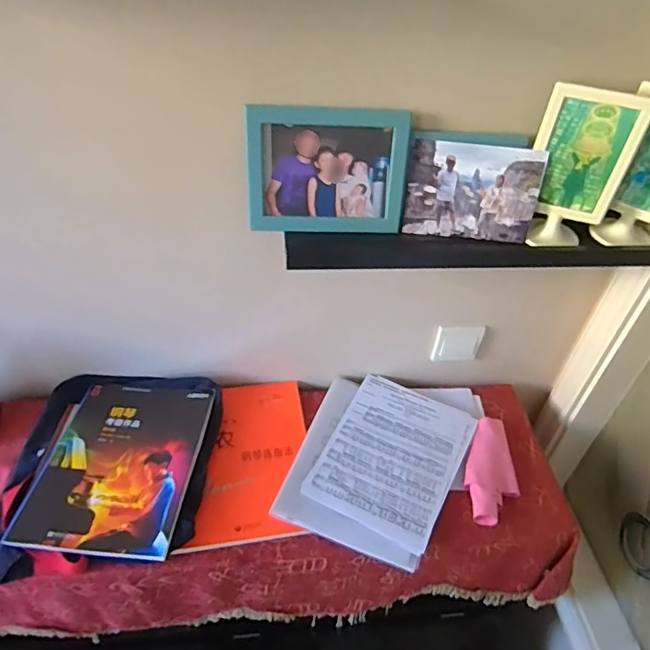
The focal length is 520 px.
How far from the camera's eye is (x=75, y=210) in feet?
2.891

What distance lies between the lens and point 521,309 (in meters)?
0.997

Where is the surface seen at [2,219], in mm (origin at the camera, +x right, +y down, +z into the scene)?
(-542, -176, 891)

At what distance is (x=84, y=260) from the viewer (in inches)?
36.05

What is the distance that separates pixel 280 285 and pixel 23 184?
448 mm

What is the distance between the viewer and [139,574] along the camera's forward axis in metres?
0.722

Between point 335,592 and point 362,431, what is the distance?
270 millimetres

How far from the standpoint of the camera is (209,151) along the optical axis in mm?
857

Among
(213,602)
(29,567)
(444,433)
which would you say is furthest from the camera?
(444,433)

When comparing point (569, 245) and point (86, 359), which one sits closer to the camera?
point (569, 245)

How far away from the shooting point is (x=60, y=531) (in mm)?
717

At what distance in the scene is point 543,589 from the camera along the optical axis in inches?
35.37

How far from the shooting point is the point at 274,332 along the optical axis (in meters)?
1.015

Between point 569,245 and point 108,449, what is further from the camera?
point 108,449

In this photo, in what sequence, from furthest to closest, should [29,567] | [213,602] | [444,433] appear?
[444,433]
[213,602]
[29,567]

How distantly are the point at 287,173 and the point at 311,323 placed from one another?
14.44 inches

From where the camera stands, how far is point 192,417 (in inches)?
34.30

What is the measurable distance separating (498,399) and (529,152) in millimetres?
498

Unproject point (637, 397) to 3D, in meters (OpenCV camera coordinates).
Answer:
(0.573, 0.133, 0.929)

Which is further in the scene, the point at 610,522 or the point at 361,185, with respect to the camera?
the point at 610,522

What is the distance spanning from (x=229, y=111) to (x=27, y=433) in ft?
2.004

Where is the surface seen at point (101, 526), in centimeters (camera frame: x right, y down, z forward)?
(-31.5, 28.5, 72.6)

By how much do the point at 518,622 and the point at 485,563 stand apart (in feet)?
1.284
